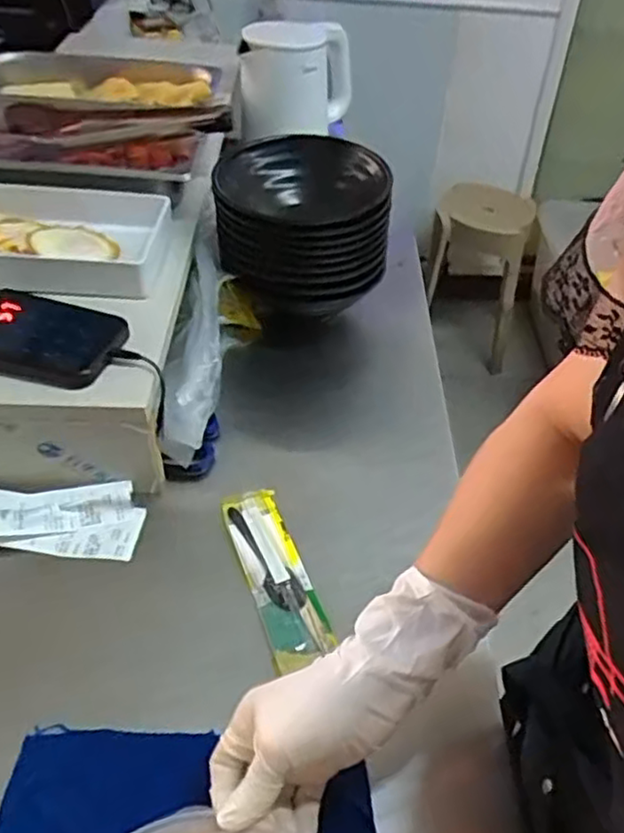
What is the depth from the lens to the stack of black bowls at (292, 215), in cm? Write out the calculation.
Edge pixels: (215, 218), (390, 218)
Physical size parallel to the image plane ~ 19.9 cm
Size in the image = 390 - 215 = 175 px
Focal length ~ 680 px
Depth = focal length * physical size / size in the image = 680 * 19.9 / 175 = 77.3 cm
